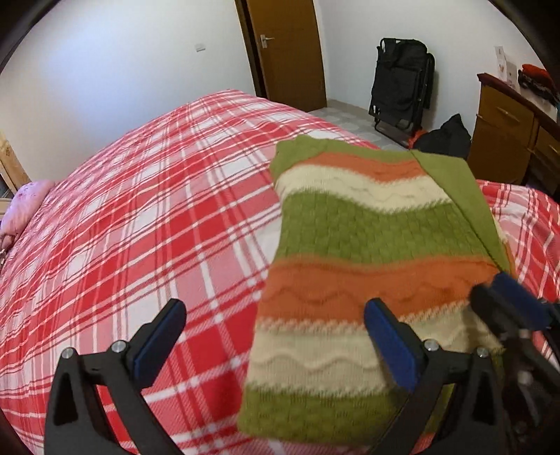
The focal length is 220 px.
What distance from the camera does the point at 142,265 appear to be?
19.2 cm

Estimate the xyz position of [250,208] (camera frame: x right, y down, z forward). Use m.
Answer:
(-0.025, -0.034, 0.222)

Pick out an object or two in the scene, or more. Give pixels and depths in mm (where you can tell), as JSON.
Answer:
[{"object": "black folded chair", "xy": [403, 91], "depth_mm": 1188}, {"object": "red plaid bed", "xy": [140, 223], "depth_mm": 239}, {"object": "wooden dresser", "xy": [511, 129]}, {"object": "folded knit sweater", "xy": [353, 251]}, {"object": "brown door", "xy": [286, 53]}, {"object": "pink pillow", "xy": [24, 206]}]

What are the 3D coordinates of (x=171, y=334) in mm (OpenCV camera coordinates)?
(-53, 49, 95)

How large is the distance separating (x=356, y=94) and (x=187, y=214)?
2.61 meters

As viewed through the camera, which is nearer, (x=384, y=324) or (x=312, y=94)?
(x=384, y=324)

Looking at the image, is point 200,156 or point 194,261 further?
point 200,156

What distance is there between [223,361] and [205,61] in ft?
7.26

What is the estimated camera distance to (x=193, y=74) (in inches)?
56.28

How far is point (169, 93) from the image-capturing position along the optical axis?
1.45 meters

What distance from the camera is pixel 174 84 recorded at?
141.3 centimetres

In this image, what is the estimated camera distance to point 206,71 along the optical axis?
4.811ft

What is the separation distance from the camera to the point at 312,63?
5.538 ft

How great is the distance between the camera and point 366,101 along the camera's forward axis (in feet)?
6.14

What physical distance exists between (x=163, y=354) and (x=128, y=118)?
217.2 centimetres

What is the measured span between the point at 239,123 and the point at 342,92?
2497mm

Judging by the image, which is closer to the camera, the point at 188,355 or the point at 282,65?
the point at 188,355

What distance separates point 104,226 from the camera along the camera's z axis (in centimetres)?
25.8
